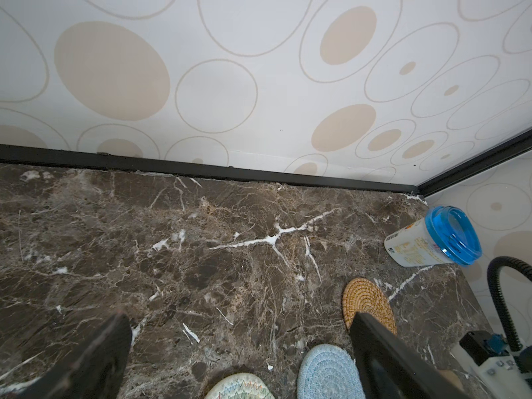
| depth to the blue lid at pixel <456, 235> (meters) | 0.352 |
| hand lateral shift for the blue lid at pixel <456, 235> (meters; use signs: + is right) | 0.339 |
